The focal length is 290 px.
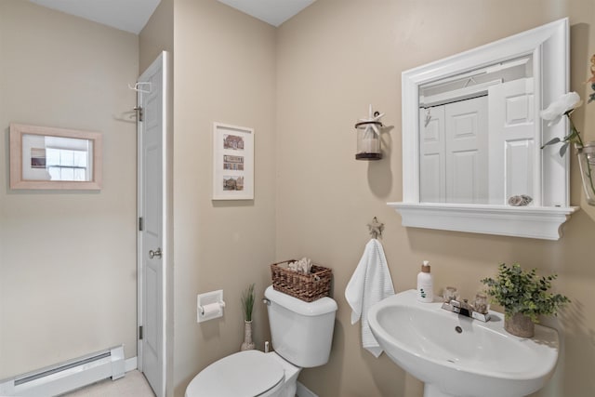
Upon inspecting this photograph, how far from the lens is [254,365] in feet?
5.27

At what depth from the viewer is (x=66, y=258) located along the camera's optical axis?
2016 mm

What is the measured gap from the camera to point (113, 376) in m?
2.12

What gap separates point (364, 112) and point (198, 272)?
134 centimetres

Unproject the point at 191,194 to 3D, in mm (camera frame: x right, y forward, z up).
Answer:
(-626, 1743, 22)

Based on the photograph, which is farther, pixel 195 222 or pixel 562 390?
pixel 195 222

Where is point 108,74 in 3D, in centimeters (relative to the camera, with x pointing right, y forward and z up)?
(-139, 216, 91)

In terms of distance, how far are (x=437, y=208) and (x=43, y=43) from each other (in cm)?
258

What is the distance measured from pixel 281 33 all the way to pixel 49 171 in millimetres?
1841

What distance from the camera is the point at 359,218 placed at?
1626mm

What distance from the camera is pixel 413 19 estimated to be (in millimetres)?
1380

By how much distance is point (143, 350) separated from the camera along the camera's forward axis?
223 centimetres

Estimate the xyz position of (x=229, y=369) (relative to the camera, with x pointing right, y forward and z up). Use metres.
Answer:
(-0.37, 1.57, -0.91)

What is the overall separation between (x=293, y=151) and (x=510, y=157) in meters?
1.26

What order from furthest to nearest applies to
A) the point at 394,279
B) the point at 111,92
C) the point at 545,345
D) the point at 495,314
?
the point at 111,92 > the point at 394,279 > the point at 495,314 > the point at 545,345

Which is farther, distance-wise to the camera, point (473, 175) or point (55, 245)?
point (55, 245)

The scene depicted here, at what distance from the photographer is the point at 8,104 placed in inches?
71.6

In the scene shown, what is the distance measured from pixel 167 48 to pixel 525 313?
213 cm

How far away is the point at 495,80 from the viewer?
1.14 meters

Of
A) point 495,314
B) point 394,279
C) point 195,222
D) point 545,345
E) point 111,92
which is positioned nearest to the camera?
point 545,345

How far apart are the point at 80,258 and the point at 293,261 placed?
4.92 ft

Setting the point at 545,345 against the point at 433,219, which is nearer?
the point at 545,345

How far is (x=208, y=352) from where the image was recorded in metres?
1.81
